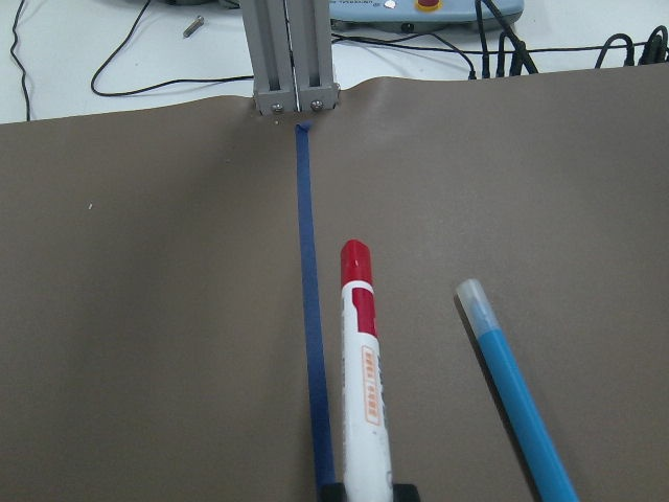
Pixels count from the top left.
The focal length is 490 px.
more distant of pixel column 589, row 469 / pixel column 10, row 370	pixel column 10, row 370
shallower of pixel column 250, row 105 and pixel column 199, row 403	pixel column 199, row 403
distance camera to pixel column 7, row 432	27.0 cm
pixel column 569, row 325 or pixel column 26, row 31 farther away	pixel column 26, row 31
